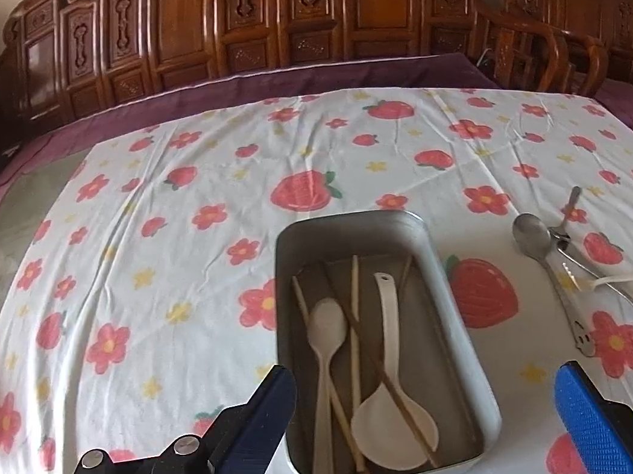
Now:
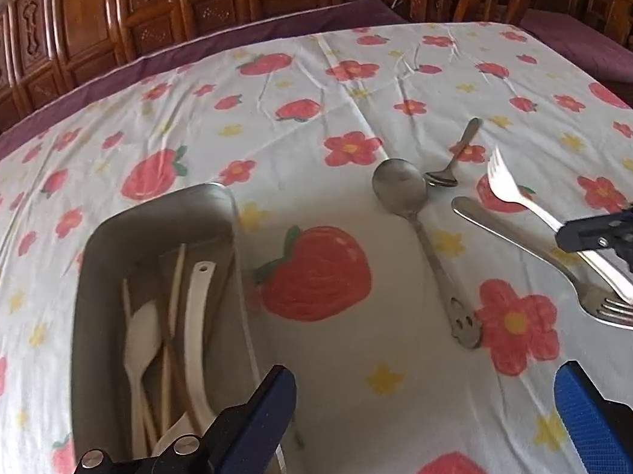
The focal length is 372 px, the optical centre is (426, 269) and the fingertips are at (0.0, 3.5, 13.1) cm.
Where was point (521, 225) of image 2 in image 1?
[615, 274]
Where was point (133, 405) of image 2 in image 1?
[320, 382]
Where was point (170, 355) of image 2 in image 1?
[358, 343]
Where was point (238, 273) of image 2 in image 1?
[443, 288]
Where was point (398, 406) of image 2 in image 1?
[543, 392]
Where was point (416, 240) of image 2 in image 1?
[547, 277]
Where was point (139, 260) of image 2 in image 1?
[310, 263]
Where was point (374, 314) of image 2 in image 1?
[522, 328]
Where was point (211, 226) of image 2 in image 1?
[388, 245]
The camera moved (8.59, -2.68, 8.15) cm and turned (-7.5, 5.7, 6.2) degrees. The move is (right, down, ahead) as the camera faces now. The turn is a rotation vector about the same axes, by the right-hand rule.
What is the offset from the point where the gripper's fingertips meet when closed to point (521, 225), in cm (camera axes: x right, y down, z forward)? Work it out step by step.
In image 1: (615, 274)
Lens distortion: too large to triangulate
Estimated depth ~ 28.9 cm
Right of the camera ~ 7.6 cm
Down from the camera ~ -3.5 cm
Offset = (right, down, depth) - fingertips = (7.6, -3.5, 28.9) - (0.0, 3.5, 13.1) = (7.6, -7.0, 15.8) cm
Between the fingers? no
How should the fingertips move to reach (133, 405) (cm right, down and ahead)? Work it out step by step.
In image 1: (320, 382)
Lens distortion: too large to triangulate
Estimated depth ~ 16.0 cm
Right of the camera ~ -17.6 cm
Down from the camera ~ 8.2 cm
Offset = (right, down, depth) - fingertips = (-17.6, 8.2, 16.0) - (0.0, 3.5, 13.1) = (-17.6, 4.7, 2.9) cm
Between the fingers? no
